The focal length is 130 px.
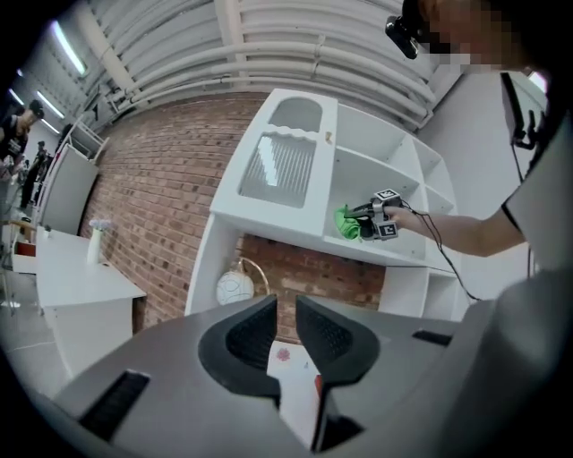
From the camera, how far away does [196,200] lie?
69.2cm

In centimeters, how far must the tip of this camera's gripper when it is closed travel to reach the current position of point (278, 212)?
24.3

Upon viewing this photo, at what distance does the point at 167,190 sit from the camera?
2.314ft

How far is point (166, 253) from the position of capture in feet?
2.042

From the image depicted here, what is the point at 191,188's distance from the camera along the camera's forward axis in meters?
0.708

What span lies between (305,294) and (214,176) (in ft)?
2.702

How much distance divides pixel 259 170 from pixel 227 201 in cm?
12.8

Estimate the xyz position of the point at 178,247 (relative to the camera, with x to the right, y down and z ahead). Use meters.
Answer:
(-0.597, 0.104, 0.633)

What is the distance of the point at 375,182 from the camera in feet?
1.640

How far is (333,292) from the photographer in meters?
0.598

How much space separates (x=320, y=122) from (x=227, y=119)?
865mm

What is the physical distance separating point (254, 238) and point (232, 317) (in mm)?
593

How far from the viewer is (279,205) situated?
0.337 m

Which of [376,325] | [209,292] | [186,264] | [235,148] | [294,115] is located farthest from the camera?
[235,148]

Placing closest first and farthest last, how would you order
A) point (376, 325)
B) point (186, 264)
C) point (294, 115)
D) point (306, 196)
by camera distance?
point (376, 325) < point (306, 196) < point (294, 115) < point (186, 264)

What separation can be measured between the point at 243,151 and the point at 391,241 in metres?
0.705

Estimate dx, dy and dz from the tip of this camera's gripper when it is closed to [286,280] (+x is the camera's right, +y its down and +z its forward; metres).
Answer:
(-0.003, 0.189, 0.499)

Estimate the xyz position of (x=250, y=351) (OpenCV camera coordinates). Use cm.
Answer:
(-2.4, 8.1, 7.0)

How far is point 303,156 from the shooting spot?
1.254ft

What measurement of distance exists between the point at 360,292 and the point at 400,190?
1.737 feet

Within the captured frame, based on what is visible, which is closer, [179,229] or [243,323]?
[243,323]

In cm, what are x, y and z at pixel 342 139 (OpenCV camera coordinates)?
(31.3, -49.9, 63.7)

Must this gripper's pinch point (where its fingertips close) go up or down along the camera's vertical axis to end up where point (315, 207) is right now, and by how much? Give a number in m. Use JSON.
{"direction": "up", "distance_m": 0.106}

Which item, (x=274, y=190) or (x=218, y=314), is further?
(x=274, y=190)

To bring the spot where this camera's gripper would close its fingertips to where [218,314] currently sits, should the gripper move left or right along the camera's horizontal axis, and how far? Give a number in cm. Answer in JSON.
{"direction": "left", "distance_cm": 4.8}

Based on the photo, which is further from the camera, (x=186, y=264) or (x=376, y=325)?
(x=186, y=264)

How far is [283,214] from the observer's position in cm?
33.2
